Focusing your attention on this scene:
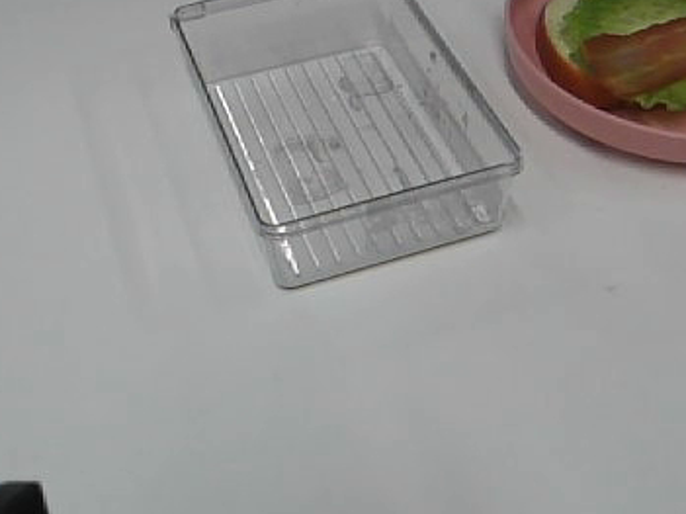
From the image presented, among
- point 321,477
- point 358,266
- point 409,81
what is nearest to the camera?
point 321,477

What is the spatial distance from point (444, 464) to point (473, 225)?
135 mm

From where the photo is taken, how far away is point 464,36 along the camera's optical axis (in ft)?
2.003

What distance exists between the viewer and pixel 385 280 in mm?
475

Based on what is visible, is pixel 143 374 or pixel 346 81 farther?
pixel 346 81

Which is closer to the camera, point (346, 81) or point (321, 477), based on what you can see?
point (321, 477)

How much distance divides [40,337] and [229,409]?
0.331ft

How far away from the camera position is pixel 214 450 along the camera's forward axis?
411mm

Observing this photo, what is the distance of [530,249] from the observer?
0.486m

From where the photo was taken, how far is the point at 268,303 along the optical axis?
1.530ft

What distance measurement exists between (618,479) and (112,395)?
22.2cm

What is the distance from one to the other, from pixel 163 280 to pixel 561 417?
203 millimetres

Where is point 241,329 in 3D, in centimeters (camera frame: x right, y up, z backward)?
(-4.8, -3.4, -45.7)

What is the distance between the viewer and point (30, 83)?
58.8 centimetres

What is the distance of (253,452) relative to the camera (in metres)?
0.410

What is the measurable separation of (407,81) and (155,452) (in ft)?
0.912

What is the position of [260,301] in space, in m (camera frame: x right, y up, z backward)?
(-0.040, -0.022, -0.468)

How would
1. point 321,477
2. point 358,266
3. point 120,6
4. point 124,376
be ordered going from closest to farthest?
point 321,477 < point 124,376 < point 358,266 < point 120,6

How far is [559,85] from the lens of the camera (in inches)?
22.06

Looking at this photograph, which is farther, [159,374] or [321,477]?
[159,374]

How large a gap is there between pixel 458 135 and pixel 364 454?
0.198m

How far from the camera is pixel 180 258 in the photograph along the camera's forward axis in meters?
0.488

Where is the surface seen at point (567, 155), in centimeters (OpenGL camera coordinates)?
(12.5, 5.6, -53.3)
